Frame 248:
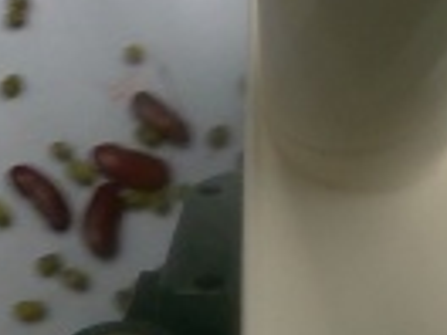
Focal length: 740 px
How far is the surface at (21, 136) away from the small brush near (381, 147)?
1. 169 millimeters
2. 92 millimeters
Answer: 2. 92 millimeters
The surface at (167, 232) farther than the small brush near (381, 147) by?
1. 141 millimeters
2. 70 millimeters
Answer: 2. 70 millimeters
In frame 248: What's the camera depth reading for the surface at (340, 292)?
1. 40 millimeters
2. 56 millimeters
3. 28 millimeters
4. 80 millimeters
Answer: 4. 80 millimeters
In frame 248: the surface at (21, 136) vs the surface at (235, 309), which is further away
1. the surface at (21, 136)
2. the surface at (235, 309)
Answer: 1. the surface at (21, 136)
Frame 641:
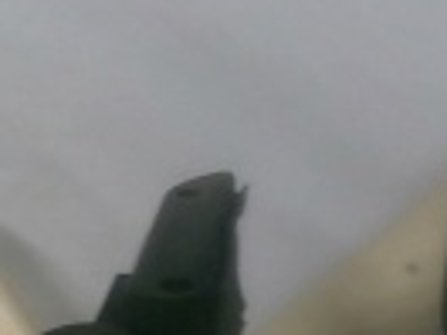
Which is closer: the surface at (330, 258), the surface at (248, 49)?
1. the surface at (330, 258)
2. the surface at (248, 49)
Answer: 1. the surface at (330, 258)
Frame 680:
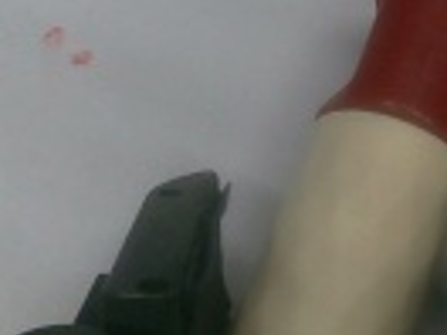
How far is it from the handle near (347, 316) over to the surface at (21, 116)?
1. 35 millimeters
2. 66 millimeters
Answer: 2. 66 millimeters
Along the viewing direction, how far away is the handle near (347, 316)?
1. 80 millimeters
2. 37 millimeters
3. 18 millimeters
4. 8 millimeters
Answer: 1. 80 millimeters
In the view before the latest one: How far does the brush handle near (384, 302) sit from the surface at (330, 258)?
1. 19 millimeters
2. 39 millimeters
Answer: 1. 19 millimeters
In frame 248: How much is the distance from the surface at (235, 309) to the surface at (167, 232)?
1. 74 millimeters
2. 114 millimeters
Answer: 1. 74 millimeters
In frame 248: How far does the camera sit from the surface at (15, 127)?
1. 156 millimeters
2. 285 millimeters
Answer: 1. 156 millimeters
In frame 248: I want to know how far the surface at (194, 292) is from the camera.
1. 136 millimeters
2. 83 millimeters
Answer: 2. 83 millimeters
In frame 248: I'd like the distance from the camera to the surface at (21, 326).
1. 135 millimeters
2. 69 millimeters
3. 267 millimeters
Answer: 1. 135 millimeters
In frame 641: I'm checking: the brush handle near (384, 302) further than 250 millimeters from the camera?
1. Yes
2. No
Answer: 2. No
